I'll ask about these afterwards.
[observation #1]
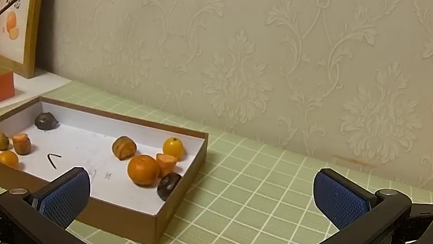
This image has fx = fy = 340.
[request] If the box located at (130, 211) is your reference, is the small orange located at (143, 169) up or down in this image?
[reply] Up.
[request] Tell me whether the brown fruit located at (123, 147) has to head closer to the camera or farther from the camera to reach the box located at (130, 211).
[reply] Closer.
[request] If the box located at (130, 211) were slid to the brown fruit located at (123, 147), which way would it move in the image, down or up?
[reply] Up.
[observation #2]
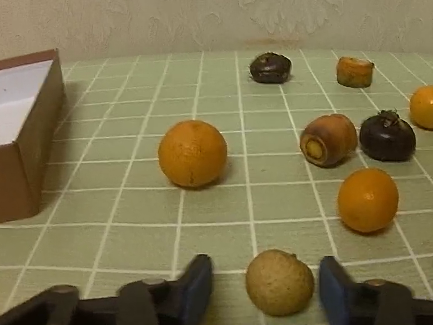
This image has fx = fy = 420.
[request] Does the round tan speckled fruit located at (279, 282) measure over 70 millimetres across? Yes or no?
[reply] No.
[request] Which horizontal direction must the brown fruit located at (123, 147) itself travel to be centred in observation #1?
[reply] Right.
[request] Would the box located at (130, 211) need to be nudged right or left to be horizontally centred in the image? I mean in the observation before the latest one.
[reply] Right.
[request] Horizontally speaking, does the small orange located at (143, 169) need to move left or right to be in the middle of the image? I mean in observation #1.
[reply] Right.
